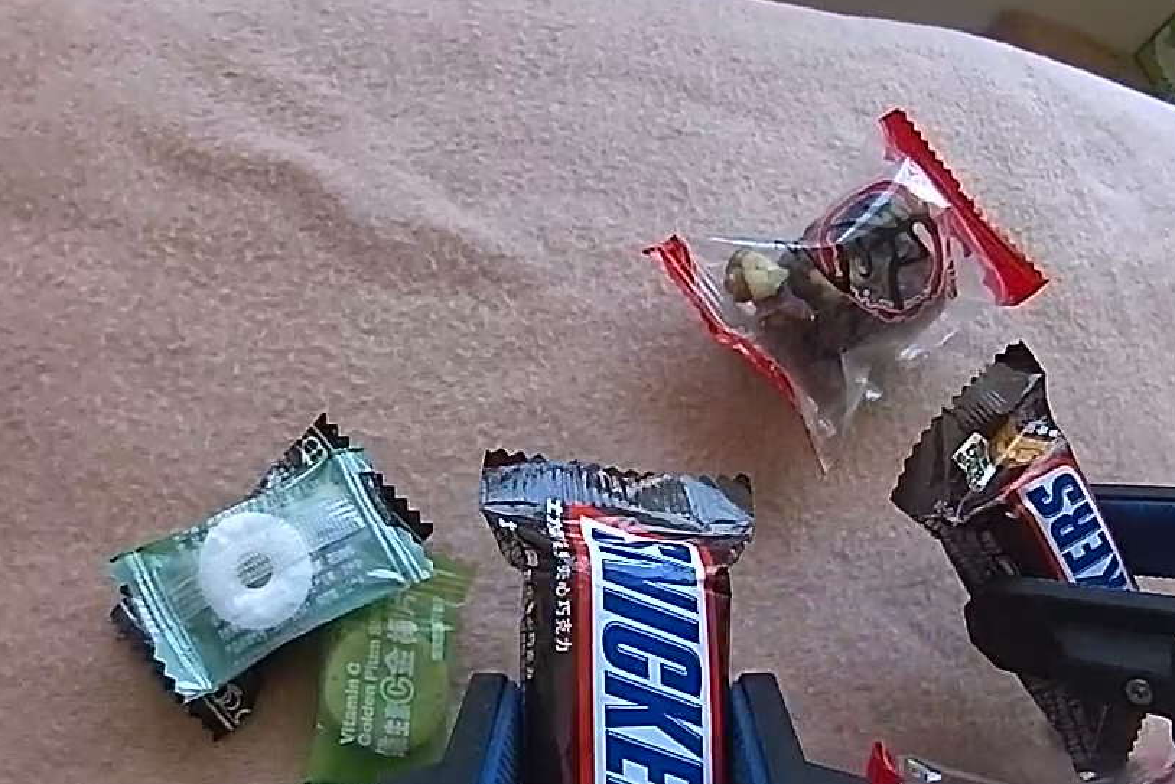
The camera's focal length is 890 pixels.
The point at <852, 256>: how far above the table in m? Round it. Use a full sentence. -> The point at <852, 256> is 0.03 m above the table.
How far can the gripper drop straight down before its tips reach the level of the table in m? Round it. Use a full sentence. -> To bring its tips level with the table, the hand must descend 0.02 m.
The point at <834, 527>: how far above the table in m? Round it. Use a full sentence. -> The point at <834, 527> is 0.00 m above the table.
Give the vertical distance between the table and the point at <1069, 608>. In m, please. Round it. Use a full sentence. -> Relative to the table, the height of the point at <1069, 608> is 0.04 m.
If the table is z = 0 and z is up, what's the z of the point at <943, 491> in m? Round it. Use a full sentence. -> The point at <943, 491> is 0.03 m above the table.
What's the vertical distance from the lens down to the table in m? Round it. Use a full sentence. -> The camera is 0.15 m above the table.
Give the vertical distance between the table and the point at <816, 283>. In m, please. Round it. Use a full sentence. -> Relative to the table, the height of the point at <816, 283> is 0.02 m.
